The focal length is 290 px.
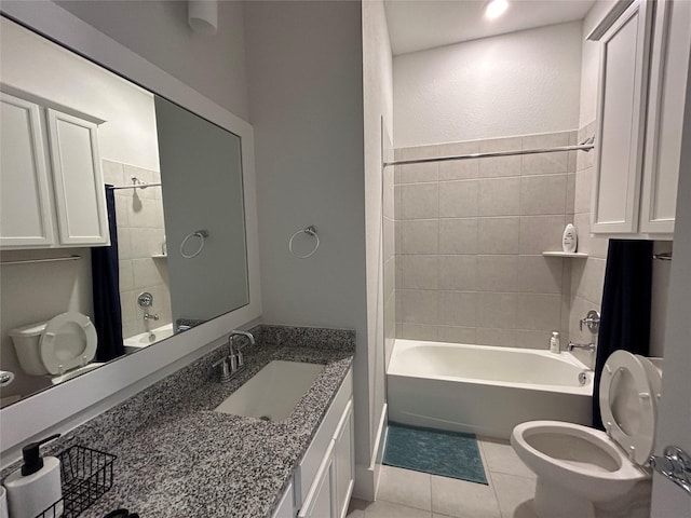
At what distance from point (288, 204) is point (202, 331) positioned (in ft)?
2.43

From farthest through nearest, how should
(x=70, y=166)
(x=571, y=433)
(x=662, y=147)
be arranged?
(x=571, y=433), (x=662, y=147), (x=70, y=166)

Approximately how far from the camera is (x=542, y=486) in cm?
146

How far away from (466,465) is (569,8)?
10.5 feet

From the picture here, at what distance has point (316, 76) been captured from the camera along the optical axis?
145cm

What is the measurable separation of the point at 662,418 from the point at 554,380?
1.91 m

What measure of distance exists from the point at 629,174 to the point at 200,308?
1.92 m

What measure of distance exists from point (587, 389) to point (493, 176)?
168cm

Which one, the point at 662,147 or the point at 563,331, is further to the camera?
the point at 563,331

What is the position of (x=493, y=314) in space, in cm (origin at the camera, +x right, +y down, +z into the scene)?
(129, 48, 254)

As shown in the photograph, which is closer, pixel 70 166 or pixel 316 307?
pixel 70 166

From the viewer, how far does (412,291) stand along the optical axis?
2.71 meters

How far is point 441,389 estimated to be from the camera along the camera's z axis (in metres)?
2.11

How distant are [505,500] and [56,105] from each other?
8.15 ft

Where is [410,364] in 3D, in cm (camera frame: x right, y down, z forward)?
(57, 92, 255)

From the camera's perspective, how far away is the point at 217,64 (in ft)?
4.36

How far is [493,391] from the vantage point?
6.61 feet

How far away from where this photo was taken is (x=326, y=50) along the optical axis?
143cm

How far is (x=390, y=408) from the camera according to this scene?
7.29 feet

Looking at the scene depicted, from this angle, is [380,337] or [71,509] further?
[380,337]

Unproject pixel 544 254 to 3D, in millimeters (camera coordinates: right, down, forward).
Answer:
(1592, -39, 2334)

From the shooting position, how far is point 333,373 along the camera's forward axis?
1269 millimetres

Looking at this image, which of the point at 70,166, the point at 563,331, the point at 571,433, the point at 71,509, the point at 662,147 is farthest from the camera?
the point at 563,331
